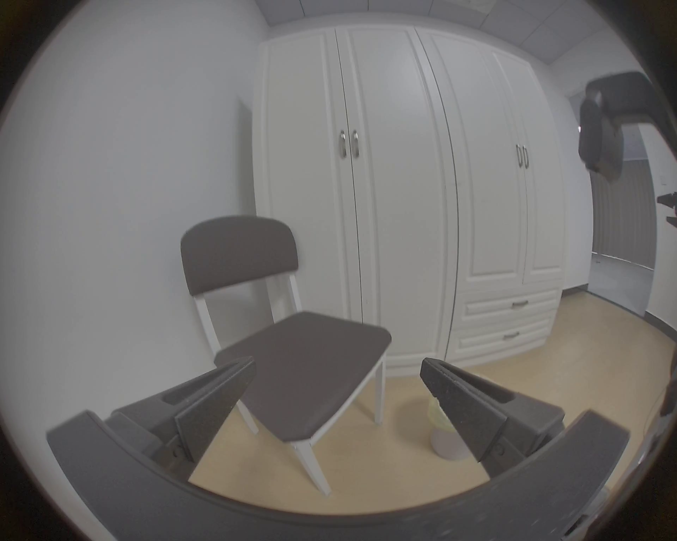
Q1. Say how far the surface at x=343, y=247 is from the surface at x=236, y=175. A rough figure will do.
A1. 712 millimetres

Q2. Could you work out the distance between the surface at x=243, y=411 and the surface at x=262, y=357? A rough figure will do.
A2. 330 millimetres

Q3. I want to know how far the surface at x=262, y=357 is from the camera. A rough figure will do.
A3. 417 millimetres

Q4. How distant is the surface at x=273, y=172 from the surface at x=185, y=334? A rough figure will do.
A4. 689 millimetres

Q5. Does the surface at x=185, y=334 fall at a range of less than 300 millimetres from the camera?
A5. no

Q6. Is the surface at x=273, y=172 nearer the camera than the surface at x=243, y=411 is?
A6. no

